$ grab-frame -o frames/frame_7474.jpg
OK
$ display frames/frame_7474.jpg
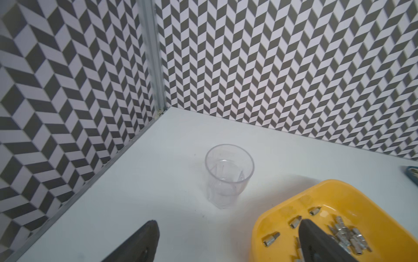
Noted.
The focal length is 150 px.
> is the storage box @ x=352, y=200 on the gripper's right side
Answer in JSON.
{"result": true}
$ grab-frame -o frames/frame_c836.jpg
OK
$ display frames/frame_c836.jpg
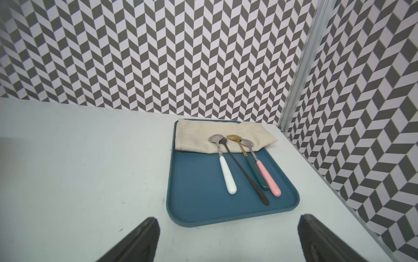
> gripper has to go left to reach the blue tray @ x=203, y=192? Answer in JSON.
{"result": true}
